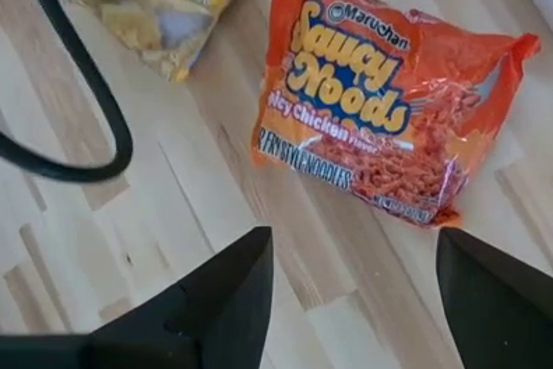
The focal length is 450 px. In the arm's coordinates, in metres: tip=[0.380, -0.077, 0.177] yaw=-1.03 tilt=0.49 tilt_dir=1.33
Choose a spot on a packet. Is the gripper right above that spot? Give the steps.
Packet: pixel (391, 85)
Where the gripper would land: (433, 197)
Gap right in the picture ~ -0.019 m
Gap up in the picture ~ 0.059 m
Picture right, in the arm's axes = (cos(yaw), sin(yaw)) = (cos(-1.03), sin(-1.03)) = (0.515, -0.857)
Picture up, in the arm's axes = (-sin(yaw), cos(yaw)) = (0.857, 0.515)
Move = gap right * picture right + gap up * picture up = -0.019 * (0.515, -0.857) + 0.059 * (0.857, 0.515) = (0.041, 0.047) m
Goal = tip + move = (0.380, -0.077) + (0.041, 0.047) = (0.421, -0.030) m
Distance to move = sqrt(0.041**2 + 0.047**2) = 0.062 m
Lined up (within 0.02 m)? 0.062 >= 0.02, so no
